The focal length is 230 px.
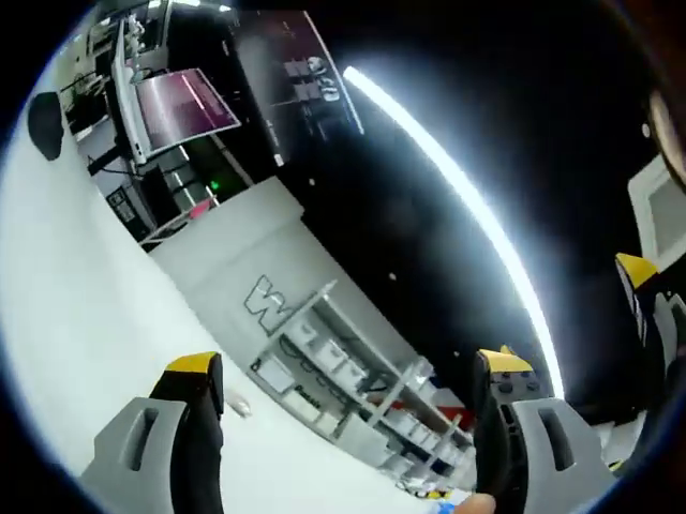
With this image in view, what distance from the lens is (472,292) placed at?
7.274ft

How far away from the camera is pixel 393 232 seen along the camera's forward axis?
2500 millimetres

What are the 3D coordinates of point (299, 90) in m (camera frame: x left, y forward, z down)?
(0.135, 0.514, -0.472)

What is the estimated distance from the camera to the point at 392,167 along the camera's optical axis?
2.04m

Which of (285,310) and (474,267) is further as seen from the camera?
(285,310)

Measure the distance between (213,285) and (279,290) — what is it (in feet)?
2.89

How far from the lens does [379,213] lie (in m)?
2.47

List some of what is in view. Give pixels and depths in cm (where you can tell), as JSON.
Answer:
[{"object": "white counter", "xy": [64, 321]}, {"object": "resealable bag", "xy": [238, 406], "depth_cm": 32.7}]

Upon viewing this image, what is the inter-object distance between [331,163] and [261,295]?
1854mm

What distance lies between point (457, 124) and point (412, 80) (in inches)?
19.55

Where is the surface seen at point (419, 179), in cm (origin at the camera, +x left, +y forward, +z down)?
(-66.8, 193.1, -70.0)

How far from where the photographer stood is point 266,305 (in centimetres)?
275.7

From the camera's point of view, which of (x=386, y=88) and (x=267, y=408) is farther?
(x=386, y=88)

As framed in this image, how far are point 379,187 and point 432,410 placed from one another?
2958 millimetres

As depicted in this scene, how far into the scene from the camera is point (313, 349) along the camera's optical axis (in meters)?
2.32

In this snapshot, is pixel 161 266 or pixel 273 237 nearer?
pixel 161 266

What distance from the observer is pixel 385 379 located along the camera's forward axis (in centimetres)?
281.2

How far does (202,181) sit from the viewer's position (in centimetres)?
304.2
